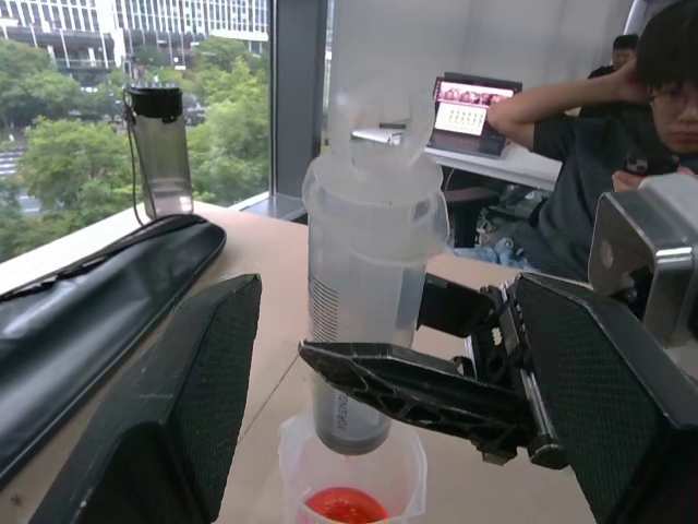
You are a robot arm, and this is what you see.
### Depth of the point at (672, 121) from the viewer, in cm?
It's 84.7 centimeters away.

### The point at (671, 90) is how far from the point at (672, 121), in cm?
~6.6 centimeters

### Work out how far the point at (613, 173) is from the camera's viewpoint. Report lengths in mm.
The depth is 916 millimeters.

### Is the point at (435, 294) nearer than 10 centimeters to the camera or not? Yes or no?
no

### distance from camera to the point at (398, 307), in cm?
Maybe 15.5 centimeters.

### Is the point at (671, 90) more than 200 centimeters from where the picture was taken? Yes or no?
no

